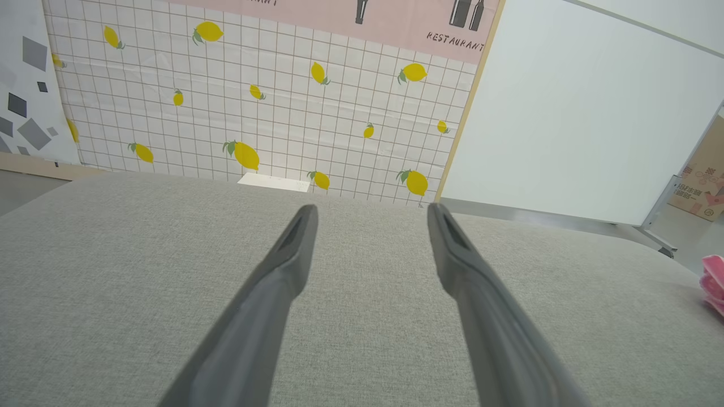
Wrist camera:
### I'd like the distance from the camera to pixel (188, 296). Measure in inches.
9.1 in.

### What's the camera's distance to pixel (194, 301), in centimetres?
22.9 cm.

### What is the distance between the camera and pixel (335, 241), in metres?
0.333 m.

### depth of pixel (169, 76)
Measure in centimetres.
79.6 cm.

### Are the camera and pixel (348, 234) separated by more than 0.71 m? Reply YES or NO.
NO.

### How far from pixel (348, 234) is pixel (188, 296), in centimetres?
18.2 cm.

